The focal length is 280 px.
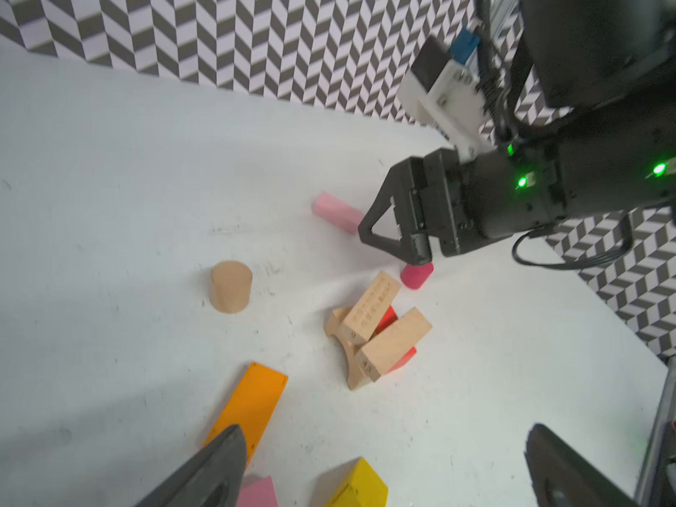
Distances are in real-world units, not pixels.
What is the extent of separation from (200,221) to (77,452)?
18.9 cm

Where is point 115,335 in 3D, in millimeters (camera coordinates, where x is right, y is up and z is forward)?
(-148, -54, 213)

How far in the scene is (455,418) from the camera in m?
0.238

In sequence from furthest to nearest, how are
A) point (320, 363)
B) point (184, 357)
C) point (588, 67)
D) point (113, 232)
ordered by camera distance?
point (113, 232)
point (320, 363)
point (184, 357)
point (588, 67)

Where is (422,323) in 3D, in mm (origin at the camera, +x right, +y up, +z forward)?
(79, -60, 246)

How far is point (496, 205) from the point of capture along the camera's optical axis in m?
0.187

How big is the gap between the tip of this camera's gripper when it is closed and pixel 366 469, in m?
0.120

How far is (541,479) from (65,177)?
0.388 meters

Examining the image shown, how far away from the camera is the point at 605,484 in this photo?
0.166 feet

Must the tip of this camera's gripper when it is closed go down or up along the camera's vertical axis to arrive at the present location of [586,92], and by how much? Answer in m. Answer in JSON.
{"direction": "up", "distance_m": 0.132}

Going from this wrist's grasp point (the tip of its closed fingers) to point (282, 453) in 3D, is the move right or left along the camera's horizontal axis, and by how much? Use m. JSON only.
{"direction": "left", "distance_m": 0.050}

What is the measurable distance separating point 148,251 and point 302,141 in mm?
303

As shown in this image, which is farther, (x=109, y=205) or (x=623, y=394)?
(x=623, y=394)

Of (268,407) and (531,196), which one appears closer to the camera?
(531,196)

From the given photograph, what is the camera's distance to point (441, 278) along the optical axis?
1.213 feet

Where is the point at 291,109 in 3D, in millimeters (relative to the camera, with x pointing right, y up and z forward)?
(-78, 244, 559)

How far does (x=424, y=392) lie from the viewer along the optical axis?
0.248 m

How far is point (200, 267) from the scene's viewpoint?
0.885 feet

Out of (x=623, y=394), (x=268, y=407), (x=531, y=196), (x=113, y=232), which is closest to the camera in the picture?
(x=531, y=196)

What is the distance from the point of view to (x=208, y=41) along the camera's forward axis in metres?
0.486

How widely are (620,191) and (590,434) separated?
0.955 feet

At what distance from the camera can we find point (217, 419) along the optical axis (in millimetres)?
193

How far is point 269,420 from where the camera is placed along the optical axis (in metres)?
0.200

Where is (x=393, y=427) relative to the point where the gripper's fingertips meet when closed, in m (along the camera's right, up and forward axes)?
(0.032, -0.075, 0.130)

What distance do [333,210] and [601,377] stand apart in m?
0.426

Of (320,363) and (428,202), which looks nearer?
(428,202)

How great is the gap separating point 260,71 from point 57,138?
0.320 meters
